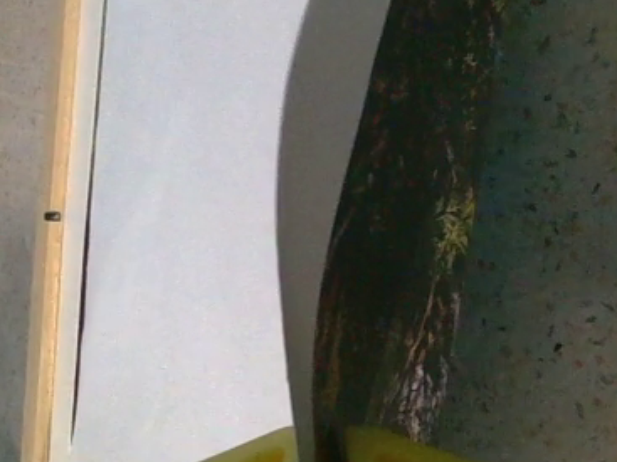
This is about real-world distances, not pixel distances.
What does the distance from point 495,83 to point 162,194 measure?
0.169m

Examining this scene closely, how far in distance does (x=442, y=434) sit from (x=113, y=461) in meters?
0.191

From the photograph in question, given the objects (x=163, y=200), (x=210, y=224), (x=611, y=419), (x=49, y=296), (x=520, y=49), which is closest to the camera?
(x=611, y=419)

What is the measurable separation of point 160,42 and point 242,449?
252 millimetres

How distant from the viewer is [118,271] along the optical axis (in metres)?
0.317

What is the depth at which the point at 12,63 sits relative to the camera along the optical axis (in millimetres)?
455

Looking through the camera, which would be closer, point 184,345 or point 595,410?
point 595,410

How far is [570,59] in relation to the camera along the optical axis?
0.504 feet

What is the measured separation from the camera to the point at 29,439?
0.325 m

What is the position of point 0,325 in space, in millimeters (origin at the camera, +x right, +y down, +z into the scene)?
(-204, 62, 438)

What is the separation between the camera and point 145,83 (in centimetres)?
30.8

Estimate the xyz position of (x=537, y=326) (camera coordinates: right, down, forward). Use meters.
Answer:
(0.055, 0.023, 0.156)

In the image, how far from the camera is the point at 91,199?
1.118 feet

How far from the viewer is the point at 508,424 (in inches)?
6.33

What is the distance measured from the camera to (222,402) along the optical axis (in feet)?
0.817

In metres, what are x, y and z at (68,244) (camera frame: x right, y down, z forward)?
(-0.119, 0.007, 0.328)

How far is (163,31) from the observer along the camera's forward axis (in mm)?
298

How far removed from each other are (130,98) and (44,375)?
141mm

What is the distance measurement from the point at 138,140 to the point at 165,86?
0.031 meters

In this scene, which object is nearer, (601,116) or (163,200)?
(601,116)

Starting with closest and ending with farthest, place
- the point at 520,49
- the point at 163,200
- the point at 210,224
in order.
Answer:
1. the point at 520,49
2. the point at 210,224
3. the point at 163,200

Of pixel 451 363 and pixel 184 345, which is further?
pixel 184 345

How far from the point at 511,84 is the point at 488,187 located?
0.027 meters
